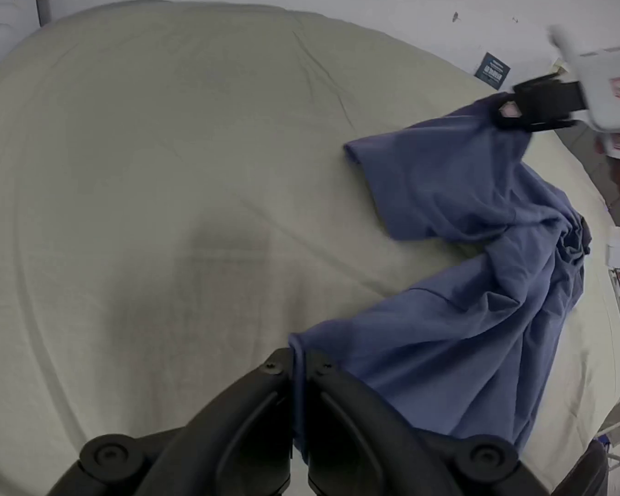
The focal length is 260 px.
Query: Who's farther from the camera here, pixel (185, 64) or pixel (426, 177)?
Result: Pixel (185, 64).
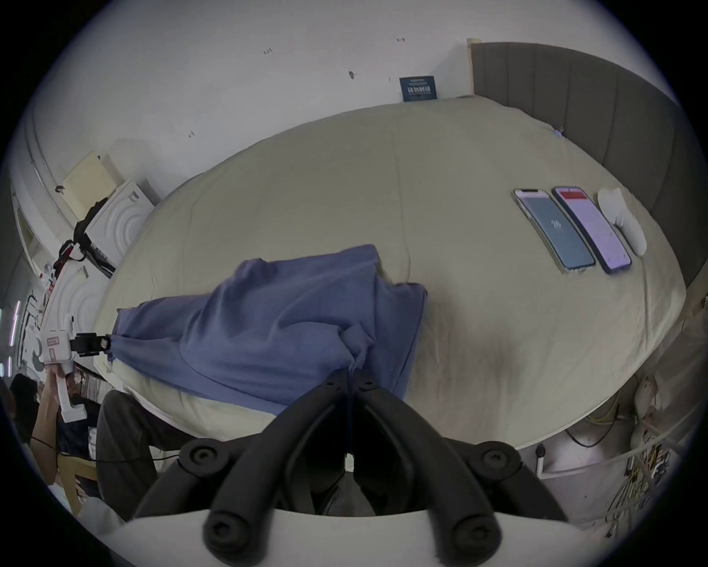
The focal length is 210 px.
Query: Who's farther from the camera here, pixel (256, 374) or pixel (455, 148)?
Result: Pixel (455, 148).
